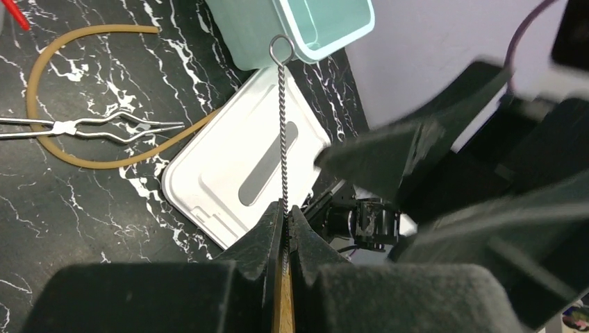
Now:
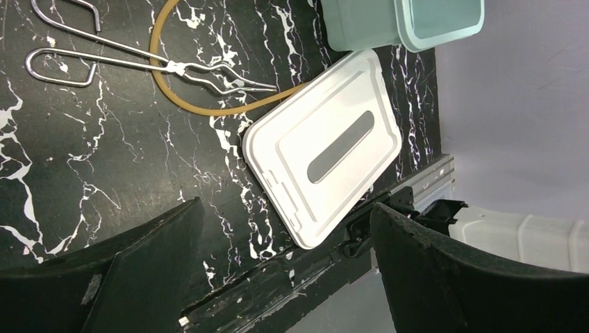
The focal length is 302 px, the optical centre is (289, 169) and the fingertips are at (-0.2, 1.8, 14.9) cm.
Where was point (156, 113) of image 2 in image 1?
[53, 180]
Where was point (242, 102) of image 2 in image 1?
[153, 144]
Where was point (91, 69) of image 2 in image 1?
out of view
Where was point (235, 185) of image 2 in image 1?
[165, 230]
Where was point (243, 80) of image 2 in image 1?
[147, 123]
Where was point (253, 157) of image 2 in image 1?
[176, 198]
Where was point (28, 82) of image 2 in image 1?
out of view
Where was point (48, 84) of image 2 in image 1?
out of view
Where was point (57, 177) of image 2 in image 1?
out of view
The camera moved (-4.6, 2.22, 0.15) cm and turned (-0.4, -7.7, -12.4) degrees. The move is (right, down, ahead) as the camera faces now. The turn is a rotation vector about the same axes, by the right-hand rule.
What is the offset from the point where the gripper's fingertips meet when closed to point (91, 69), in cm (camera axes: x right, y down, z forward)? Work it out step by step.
Same point in image 1: out of view, so can't triangulate
Depth by eye ≈ 27.4 cm
Right of the camera ≈ -18.3 cm
Down from the camera ≈ -9.3 cm
From the fingertips = (right, down, depth) − fingertips = (-18.3, -9.3, 27.4) − (-0.2, 1.8, 14.9) = (-18.1, -11.1, 12.5) cm
Between the fingers? no
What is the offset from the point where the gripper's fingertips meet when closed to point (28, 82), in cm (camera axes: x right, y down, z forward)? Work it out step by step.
Same point in image 1: out of view, so can't triangulate
Depth by eye ≈ 25.0 cm
Right of the camera ≈ -22.0 cm
Down from the camera ≈ -7.4 cm
From the fingertips = (right, down, depth) − fingertips = (-22.0, -7.4, 25.0) − (-0.2, 1.8, 14.9) = (-21.8, -9.2, 10.1) cm
Between the fingers? no
